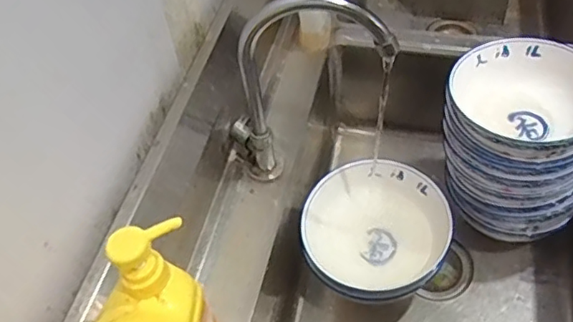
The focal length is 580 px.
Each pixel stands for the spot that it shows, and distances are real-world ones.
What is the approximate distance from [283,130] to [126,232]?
1.294ft

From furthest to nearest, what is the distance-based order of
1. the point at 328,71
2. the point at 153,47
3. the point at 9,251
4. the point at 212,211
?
the point at 328,71, the point at 212,211, the point at 153,47, the point at 9,251

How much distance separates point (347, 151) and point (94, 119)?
1.634ft

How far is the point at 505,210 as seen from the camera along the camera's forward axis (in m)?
0.748

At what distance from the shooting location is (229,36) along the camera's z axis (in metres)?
0.735

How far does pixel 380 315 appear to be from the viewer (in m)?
0.843

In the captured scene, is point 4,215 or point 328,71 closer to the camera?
point 4,215

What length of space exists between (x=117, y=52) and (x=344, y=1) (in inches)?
9.50

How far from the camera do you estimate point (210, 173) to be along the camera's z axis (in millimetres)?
697

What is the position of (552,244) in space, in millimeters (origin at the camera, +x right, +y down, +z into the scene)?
(409, 129, 853)

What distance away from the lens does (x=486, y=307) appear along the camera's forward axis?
823mm

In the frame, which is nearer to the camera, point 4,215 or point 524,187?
point 4,215

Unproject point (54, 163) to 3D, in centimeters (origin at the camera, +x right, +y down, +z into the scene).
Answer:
(-21.6, 0.1, 57.6)

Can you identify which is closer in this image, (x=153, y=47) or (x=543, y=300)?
(x=153, y=47)

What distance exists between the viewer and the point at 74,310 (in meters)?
0.517

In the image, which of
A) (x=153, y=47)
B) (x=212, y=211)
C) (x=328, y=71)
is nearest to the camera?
(x=153, y=47)

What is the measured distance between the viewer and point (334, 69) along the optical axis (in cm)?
93.1

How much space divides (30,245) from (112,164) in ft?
0.361

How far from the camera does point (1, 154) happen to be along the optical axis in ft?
1.807

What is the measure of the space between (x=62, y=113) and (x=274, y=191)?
276 millimetres

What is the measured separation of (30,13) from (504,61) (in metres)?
0.582

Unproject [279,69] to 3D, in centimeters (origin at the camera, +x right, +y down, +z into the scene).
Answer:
(-0.9, -13.5, 84.9)

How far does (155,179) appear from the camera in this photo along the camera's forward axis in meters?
0.599
